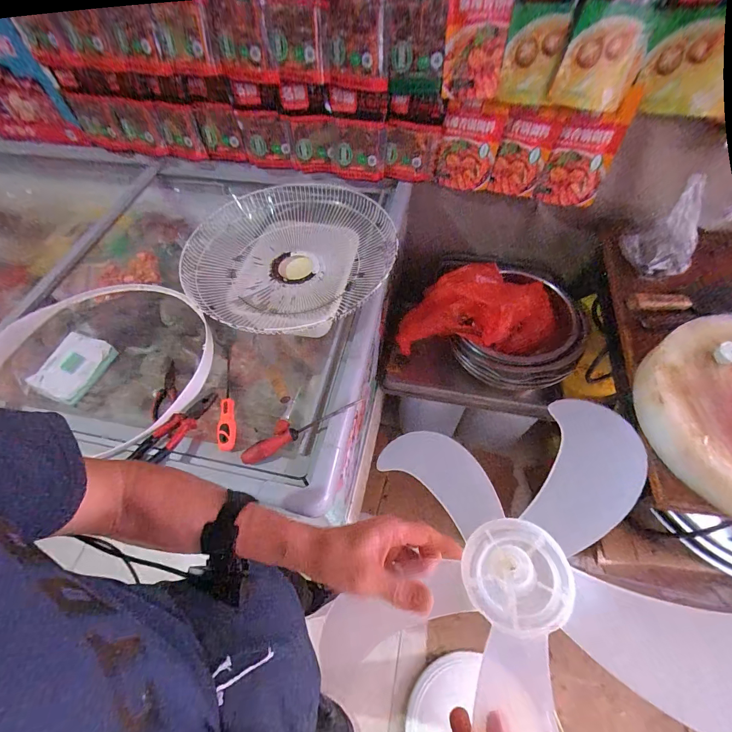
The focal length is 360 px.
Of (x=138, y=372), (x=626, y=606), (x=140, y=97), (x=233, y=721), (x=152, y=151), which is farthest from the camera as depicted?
(x=152, y=151)

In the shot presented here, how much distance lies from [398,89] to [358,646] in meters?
1.573

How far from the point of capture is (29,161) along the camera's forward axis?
129.4 centimetres

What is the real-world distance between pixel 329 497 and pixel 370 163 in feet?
2.949

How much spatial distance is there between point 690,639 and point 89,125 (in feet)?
5.698

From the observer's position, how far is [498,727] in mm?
268

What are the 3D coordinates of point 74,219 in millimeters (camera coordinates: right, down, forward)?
(-1068, -538, 1302)

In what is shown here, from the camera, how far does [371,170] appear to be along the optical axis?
1.032 metres

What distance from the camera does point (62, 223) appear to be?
1.294 m

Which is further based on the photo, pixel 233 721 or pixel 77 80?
pixel 77 80

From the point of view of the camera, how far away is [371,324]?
31.24 inches

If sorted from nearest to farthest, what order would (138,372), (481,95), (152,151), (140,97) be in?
(481,95) < (138,372) < (140,97) < (152,151)

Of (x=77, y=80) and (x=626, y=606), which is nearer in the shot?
(x=626, y=606)

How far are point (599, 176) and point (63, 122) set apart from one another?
163.9 centimetres

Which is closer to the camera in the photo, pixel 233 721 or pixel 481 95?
pixel 233 721

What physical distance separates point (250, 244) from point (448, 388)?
0.695 m

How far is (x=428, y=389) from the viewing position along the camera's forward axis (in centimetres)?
113.9

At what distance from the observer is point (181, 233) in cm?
123.0

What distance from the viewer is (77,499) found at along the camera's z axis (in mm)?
302

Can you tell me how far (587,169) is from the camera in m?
0.860

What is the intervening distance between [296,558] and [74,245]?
4.819 feet

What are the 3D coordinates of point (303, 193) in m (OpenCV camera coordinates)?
(-0.191, -0.525, 1.083)

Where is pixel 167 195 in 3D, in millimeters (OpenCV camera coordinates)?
(-687, -593, 1231)
